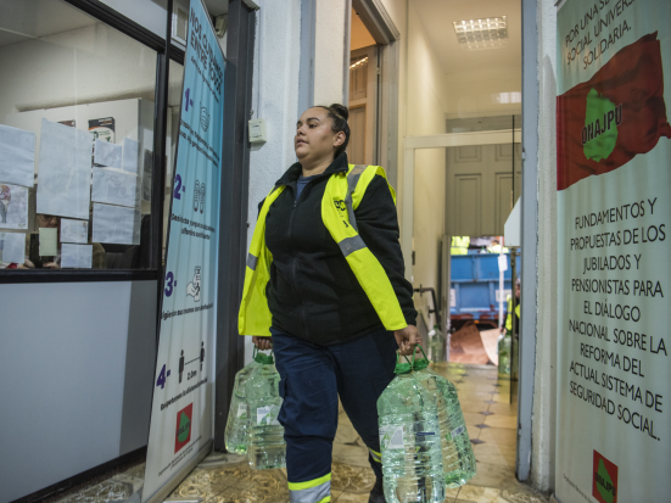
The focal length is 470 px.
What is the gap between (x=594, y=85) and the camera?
160 cm

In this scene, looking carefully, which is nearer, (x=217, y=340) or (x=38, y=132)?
(x=38, y=132)

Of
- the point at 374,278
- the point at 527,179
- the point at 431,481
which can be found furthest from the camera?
the point at 527,179

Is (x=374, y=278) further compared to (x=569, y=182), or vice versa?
(x=569, y=182)

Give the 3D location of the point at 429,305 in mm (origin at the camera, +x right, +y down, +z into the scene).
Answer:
(1142, 652, 5671)

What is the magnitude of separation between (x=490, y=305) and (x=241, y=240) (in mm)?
7743

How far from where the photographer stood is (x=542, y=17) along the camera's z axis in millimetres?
2020

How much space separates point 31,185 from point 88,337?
2.19ft

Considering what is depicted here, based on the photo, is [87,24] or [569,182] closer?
[569,182]

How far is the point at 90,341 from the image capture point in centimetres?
207

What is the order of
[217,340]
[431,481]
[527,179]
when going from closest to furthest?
[431,481], [527,179], [217,340]

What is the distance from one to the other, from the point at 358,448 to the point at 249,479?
2.13ft

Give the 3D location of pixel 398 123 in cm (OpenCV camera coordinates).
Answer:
(59, -120, 438)

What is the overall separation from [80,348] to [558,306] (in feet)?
6.48

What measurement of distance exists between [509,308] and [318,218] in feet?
18.2

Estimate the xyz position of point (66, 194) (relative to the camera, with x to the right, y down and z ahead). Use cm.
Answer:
(-114, -24, 203)

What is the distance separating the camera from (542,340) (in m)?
1.99

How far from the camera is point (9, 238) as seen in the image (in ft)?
5.96

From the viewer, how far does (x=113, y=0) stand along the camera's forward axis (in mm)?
2238

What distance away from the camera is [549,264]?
6.45ft

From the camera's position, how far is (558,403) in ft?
5.94

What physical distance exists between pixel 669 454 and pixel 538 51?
5.42 feet

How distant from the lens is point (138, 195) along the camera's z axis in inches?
92.1
